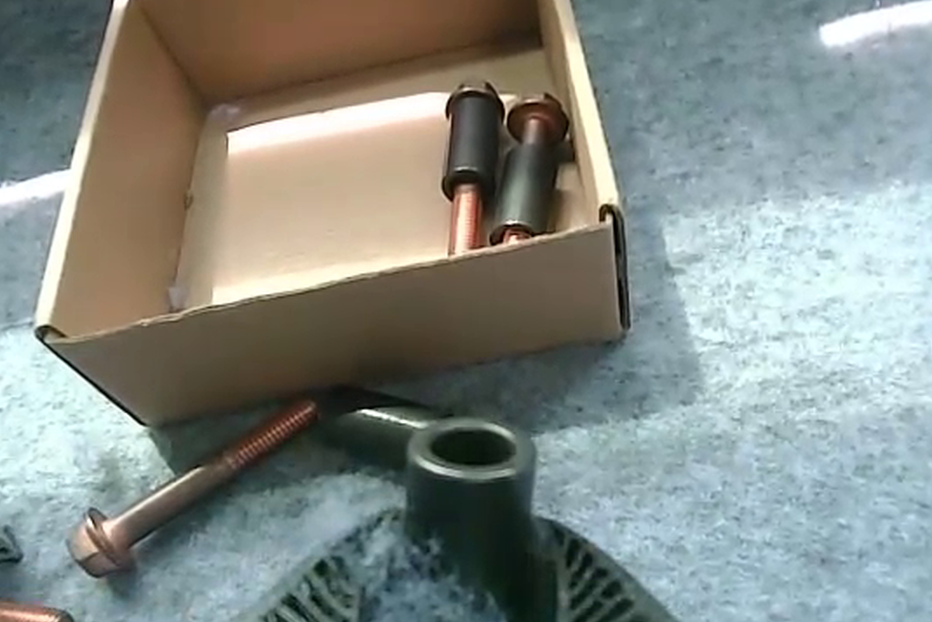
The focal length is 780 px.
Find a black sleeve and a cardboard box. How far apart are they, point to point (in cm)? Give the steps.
Black sleeve: pixel (472, 499), depth ≈ 10.2 cm
Cardboard box: pixel (368, 324), depth ≈ 21.0 cm
Difference in the image plane ≈ 4.5 cm
Depth difference = 21.0 − 10.2 = 10.8 cm
Straight-line distance = √(difference in the image plane² + depth difference²) = √(4.5² + 10.8²) = 11.7 cm
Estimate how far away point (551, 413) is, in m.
0.221
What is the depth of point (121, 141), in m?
0.253
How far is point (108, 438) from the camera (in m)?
0.243
